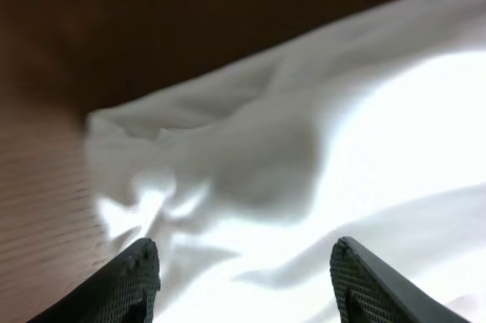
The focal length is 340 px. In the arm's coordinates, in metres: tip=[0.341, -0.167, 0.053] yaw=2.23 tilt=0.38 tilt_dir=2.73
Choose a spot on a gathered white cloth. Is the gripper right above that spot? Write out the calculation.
Gathered white cloth: pixel (384, 134)
Spot straight below the gripper: (195, 170)
Gap right in the picture ≈ 0.103 m
Gap up in the picture ≈ 0.009 m
Picture right, in the arm's axes = (cos(yaw), sin(yaw)) = (cos(2.23), sin(2.23)) = (-0.612, 0.790)
Picture up, in the arm's axes = (-sin(yaw), cos(yaw)) = (-0.790, -0.612)
Move = gap right × picture right + gap up × picture up = 0.103 × (-0.612, 0.790) + 0.009 × (-0.790, -0.612) = (-0.070, 0.076) m
New position = tip + move = (0.341, -0.167) + (-0.070, 0.076) = (0.271, -0.091) m
Length of the move = √((-0.070)² + 0.076²) = 0.103 m
Lined up (within 0.02 m)? 0.103 ≥ 0.02, so no
